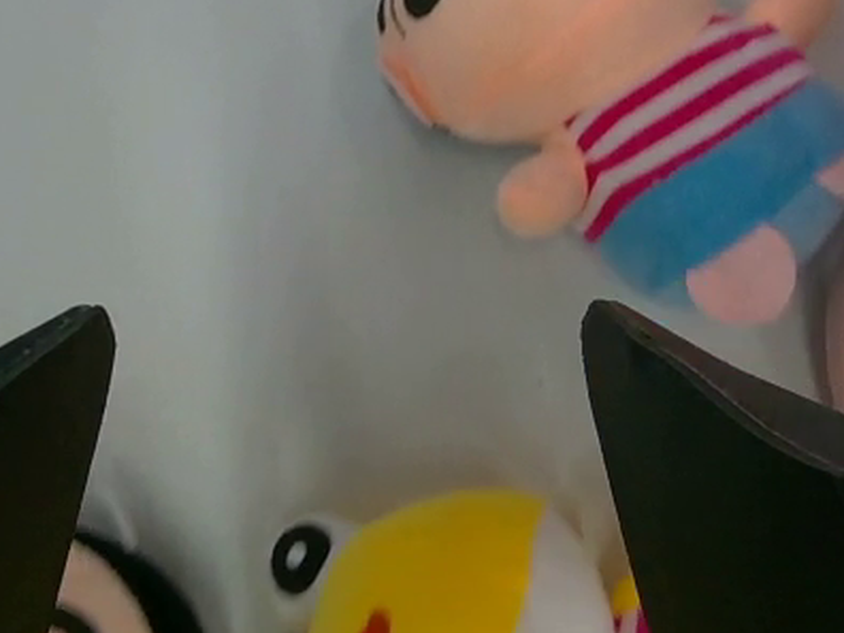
If only the right half of the picture were blacked out, would the peach-headed doll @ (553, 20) be mostly blacked out too?
Answer:
Yes
If this photo were flipped upside down, would the yellow animal appear above the peach-headed doll?
Answer:
Yes
If the camera panned right, would the peach-headed doll's distance from the centre of the view grow?
Answer:
No
Counting pixel rows from the top of the image, which of the peach-headed doll or the yellow animal has the higher row index?
Answer:
The yellow animal
